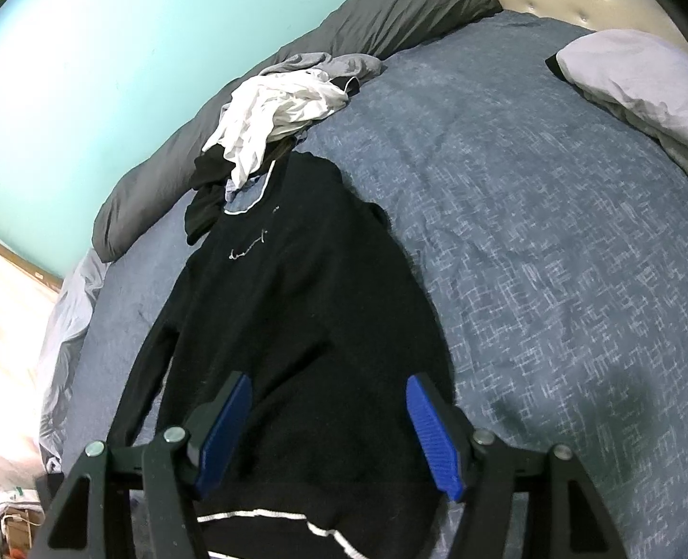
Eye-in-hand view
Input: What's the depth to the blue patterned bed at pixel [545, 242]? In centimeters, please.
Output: About 21.4 cm
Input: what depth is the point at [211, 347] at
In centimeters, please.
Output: About 35.4 cm
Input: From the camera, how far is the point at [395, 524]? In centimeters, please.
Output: About 14.8 cm
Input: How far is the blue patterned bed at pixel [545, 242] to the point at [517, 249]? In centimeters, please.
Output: About 2.8 cm
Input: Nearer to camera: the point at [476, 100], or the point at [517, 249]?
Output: The point at [517, 249]
